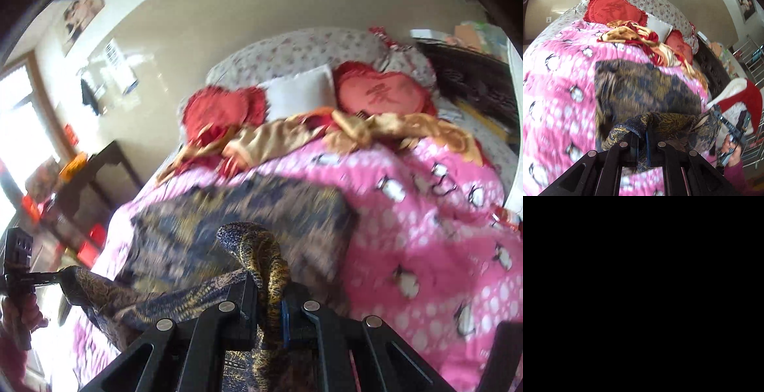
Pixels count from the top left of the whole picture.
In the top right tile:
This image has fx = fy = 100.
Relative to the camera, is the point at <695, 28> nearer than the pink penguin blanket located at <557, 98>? no
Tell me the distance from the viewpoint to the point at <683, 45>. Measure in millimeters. roughly 876 mm
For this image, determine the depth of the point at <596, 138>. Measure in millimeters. roughly 188 mm
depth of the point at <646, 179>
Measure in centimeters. roughly 20.3 cm
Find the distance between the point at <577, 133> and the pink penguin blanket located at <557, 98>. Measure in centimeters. roughly 8.9 cm
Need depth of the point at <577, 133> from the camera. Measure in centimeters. roughly 16.9 cm
